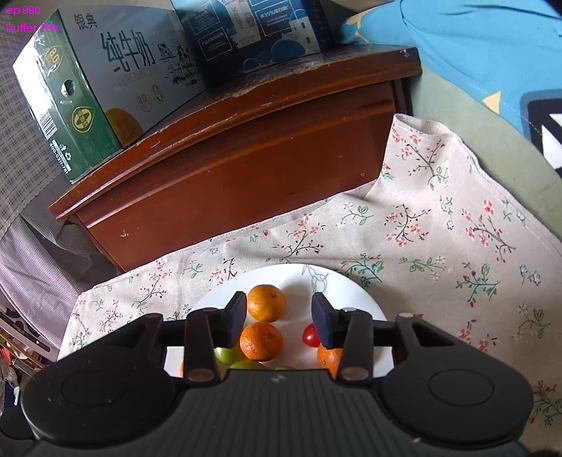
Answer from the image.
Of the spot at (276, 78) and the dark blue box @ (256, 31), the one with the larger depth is the dark blue box @ (256, 31).
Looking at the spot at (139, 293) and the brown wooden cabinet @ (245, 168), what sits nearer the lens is the brown wooden cabinet @ (245, 168).
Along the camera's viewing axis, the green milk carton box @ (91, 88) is 18.1 centimeters out.
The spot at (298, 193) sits 30.0 centimeters from the camera.
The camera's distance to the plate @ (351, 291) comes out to 20.7 centimeters.
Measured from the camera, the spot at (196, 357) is 6.4 centimeters away.
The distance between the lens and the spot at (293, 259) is 27.3 centimeters.
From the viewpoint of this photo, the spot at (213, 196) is 29.4 centimeters away.
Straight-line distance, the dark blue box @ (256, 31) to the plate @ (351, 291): 41.8 centimeters.
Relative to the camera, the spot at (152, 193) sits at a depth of 28.0 centimeters.
